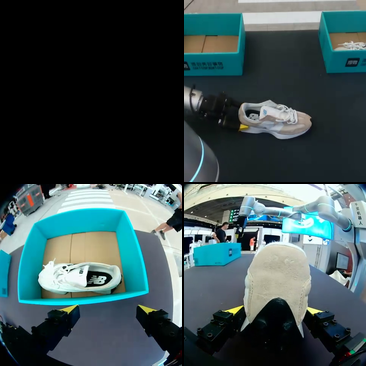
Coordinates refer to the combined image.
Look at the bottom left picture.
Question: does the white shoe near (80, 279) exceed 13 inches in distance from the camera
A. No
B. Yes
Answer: A.

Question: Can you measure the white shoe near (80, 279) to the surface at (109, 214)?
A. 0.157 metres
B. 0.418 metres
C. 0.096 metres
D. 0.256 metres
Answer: D.

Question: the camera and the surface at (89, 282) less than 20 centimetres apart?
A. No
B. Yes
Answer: A.

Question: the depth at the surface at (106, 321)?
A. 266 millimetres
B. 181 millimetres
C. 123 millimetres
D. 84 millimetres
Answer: A.

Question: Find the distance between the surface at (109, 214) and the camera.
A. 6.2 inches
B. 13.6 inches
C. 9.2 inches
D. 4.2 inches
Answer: C.

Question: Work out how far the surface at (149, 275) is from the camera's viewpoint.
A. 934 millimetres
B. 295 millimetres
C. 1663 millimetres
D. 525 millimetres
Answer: B.

